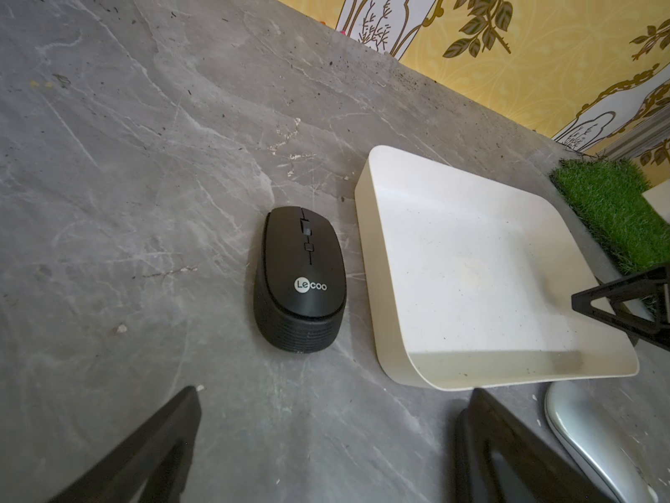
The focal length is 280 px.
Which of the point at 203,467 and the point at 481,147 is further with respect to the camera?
the point at 481,147

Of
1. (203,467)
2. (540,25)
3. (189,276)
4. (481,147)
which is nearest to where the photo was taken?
(203,467)

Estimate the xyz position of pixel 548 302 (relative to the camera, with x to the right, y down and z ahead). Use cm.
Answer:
(24.1, 5.3, 32.4)

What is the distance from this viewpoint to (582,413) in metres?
0.251

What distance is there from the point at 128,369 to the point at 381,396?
0.486 ft

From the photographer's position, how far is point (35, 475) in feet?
0.369

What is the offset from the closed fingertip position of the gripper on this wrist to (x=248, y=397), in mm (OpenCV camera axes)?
(-46, 28, 60)

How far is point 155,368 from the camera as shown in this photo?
144mm

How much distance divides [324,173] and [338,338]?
0.144m

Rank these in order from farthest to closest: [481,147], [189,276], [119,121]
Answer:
[481,147] → [119,121] → [189,276]

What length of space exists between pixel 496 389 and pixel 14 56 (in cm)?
42.3

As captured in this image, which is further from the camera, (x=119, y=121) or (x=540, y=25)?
(x=540, y=25)

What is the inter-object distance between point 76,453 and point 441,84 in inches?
23.54

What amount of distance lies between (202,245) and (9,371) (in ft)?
0.324

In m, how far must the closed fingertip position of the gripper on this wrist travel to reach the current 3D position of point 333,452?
0.089

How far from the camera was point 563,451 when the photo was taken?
235mm

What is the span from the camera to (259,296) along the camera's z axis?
0.166 metres

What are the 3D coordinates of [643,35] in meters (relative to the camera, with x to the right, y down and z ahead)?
(0.551, -0.362, 0.505)

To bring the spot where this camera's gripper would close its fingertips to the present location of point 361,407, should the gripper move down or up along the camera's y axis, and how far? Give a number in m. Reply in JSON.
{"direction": "down", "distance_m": 0.044}

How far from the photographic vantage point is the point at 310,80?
1.064ft

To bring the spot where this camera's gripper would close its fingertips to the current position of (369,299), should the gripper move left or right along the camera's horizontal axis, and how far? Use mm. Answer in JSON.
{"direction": "right", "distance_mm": 28}

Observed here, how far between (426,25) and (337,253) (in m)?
0.456

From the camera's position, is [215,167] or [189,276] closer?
[189,276]

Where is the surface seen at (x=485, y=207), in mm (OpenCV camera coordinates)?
(177, -49, 336)

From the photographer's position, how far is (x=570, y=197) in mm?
487

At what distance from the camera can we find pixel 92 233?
0.158 meters

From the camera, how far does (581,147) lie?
2.332 ft
